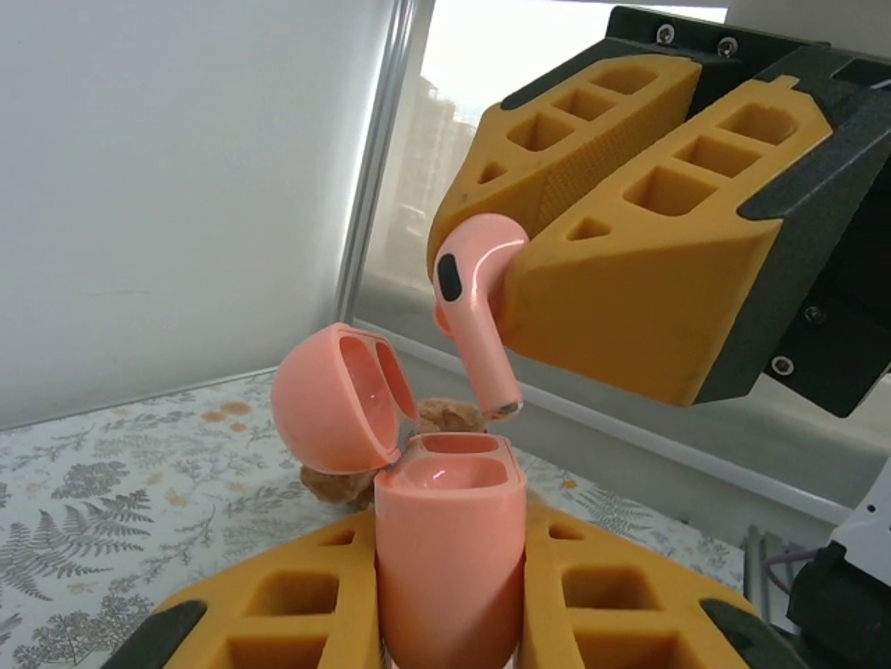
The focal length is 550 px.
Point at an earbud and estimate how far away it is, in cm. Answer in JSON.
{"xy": [474, 318], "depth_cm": 7.5}
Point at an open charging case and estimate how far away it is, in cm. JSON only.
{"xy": [448, 558], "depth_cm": 6.6}
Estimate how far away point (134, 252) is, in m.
0.68
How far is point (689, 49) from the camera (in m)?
0.12
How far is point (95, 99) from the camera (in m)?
0.59
